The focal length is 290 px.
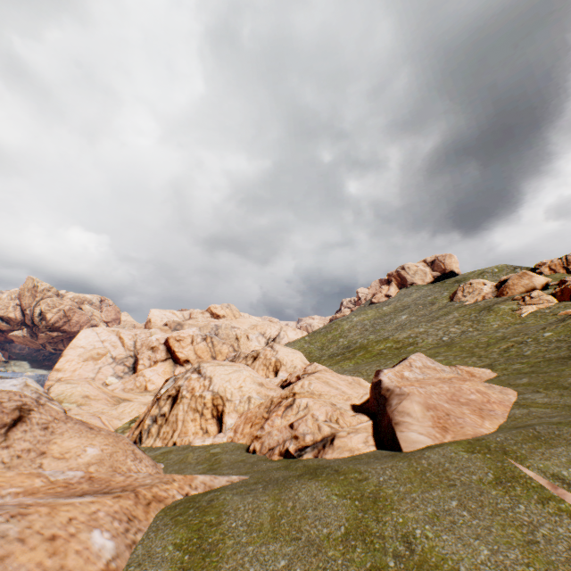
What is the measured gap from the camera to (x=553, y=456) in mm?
5797

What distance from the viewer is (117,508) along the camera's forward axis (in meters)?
5.98

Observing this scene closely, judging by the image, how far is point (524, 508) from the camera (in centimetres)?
459

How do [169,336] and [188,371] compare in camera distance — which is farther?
[169,336]

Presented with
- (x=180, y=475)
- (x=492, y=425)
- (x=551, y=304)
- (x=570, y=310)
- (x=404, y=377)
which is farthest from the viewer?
(x=551, y=304)

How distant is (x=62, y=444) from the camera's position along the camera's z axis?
11.0 m

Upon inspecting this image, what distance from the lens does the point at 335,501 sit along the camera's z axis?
5.56 meters

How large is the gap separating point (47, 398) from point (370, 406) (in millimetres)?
16667

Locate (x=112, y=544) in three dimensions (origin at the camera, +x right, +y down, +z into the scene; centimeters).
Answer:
(-304, 457, 503)

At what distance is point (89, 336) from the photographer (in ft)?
256

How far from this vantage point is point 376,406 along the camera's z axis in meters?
13.6

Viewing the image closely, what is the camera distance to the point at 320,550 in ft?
14.6

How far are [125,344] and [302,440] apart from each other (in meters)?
81.5

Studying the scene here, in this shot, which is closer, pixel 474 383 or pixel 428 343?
pixel 474 383

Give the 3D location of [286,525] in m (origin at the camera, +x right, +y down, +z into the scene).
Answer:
(0.02, 4.28, 5.11)

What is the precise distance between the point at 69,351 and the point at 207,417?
73288mm

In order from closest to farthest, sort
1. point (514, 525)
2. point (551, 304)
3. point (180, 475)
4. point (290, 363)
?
point (514, 525) < point (180, 475) < point (290, 363) < point (551, 304)

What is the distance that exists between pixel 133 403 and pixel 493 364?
3422 centimetres

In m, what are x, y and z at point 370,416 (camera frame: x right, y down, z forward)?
(3.97, 6.09, 13.30)

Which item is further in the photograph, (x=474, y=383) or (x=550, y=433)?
(x=474, y=383)

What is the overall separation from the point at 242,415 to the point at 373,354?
113ft

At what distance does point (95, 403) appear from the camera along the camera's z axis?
34.8 meters

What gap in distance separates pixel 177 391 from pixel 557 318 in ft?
159
